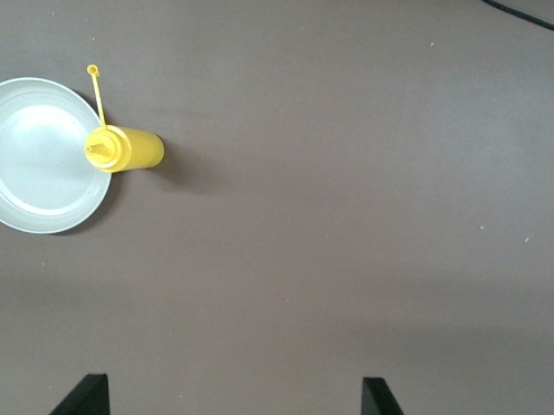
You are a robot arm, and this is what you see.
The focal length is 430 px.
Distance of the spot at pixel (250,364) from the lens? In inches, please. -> Along the camera's viewing axis, the spot at pixel (250,364) is 24.0 inches out.
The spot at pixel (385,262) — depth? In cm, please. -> Relative to the camera, the spot at pixel (385,262) sits at a depth of 59.4 centimetres.
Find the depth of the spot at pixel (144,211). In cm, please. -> The camera is separated from the spot at pixel (144,211) by 58.3 centimetres.
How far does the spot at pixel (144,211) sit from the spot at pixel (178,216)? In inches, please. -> The direct distance between the spot at pixel (178,216) and the spot at pixel (144,211) works out to 1.8 inches.
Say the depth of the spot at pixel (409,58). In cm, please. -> The spot at pixel (409,58) sits 56.5 centimetres from the camera.
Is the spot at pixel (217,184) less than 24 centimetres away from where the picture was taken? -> No
